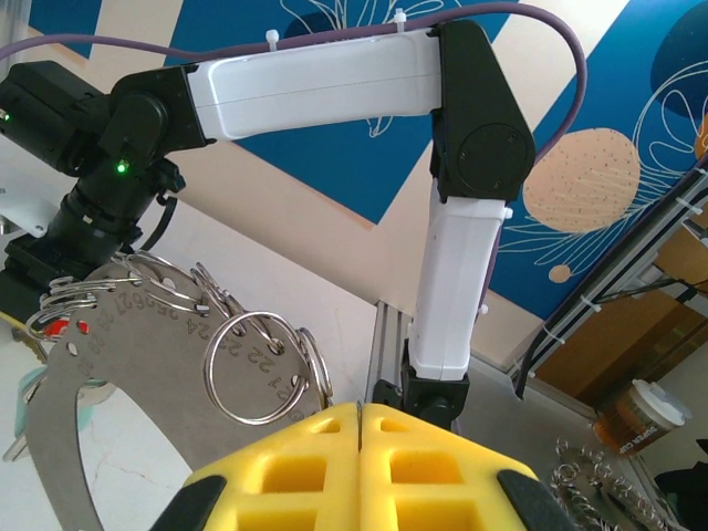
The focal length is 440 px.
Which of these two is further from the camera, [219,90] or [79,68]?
[79,68]

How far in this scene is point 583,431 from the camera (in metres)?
0.80

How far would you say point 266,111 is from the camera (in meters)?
0.32

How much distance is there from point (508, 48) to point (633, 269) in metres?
0.40

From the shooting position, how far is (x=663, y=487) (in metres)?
1.48

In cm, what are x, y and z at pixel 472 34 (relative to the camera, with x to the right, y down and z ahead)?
(7.7, -14.9, 28.0)

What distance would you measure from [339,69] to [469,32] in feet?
0.30

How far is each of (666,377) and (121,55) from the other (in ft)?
4.28

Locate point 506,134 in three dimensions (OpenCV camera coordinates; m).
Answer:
(0.107, -0.092, 0.307)

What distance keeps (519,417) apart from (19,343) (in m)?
0.70

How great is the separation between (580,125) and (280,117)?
1.679ft

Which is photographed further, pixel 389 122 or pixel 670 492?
pixel 670 492

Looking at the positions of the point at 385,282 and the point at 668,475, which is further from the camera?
the point at 668,475

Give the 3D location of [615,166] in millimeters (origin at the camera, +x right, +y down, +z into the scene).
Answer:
(399, -150, 660)

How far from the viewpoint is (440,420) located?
1.461 ft

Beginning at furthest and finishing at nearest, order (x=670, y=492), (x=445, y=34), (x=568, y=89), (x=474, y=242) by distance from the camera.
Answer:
(x=670, y=492) > (x=568, y=89) > (x=474, y=242) > (x=445, y=34)

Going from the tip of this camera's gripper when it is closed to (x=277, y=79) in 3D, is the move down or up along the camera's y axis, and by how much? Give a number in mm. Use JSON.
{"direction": "up", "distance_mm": 169}

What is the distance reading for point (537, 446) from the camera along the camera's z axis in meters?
0.68

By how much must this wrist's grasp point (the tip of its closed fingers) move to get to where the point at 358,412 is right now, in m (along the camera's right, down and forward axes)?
(-0.001, -0.006, -0.008)

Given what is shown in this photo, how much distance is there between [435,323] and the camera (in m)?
0.41

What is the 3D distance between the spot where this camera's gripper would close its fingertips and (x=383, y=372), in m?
0.56

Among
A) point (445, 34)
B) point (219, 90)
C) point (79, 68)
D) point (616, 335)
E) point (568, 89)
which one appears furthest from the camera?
point (616, 335)

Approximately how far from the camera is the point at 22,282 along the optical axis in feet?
1.18

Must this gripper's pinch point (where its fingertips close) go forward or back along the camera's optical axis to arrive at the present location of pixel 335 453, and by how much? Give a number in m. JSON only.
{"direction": "back", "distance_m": 0.022}

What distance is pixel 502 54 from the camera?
2.011 ft

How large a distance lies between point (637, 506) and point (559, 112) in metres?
0.60

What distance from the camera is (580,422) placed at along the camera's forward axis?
0.81 meters
